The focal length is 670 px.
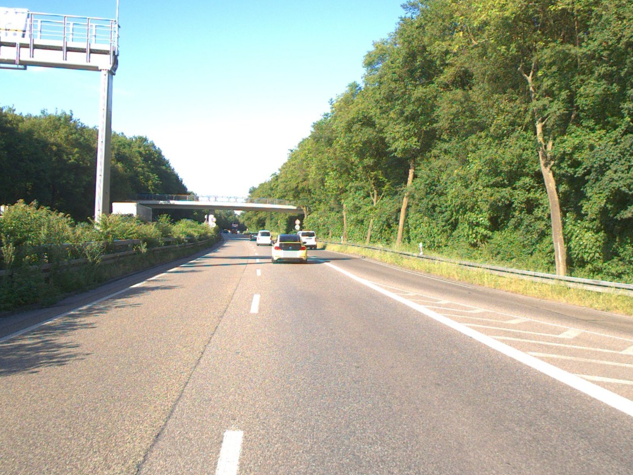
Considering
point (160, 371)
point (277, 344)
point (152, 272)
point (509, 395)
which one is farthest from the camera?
point (152, 272)

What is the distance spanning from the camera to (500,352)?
887 centimetres

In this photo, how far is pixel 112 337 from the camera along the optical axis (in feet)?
32.3

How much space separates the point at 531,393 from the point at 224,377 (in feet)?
10.4

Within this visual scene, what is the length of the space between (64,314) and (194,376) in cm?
617

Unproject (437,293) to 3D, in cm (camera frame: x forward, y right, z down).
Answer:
(1928, 346, 152)

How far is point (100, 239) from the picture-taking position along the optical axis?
916 inches

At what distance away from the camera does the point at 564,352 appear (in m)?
9.02

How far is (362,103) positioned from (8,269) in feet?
115

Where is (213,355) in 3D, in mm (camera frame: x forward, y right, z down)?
(8462, -1301, 1416)

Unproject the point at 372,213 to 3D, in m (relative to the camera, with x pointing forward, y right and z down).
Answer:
(56.48, 4.72, -1.96)

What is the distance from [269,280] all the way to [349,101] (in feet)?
86.7

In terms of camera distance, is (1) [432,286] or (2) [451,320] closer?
(2) [451,320]

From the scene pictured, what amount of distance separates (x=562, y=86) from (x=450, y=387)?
1766cm

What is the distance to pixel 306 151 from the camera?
71550 mm

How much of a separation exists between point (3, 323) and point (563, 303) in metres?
14.5

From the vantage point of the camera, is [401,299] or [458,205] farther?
[458,205]

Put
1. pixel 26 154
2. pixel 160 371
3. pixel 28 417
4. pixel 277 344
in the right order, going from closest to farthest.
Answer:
pixel 28 417, pixel 160 371, pixel 277 344, pixel 26 154

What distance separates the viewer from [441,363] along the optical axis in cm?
807

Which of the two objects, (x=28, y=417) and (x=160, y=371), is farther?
(x=160, y=371)

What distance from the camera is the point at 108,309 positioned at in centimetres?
1323

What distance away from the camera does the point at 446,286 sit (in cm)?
2236

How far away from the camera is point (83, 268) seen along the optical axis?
59.7 ft
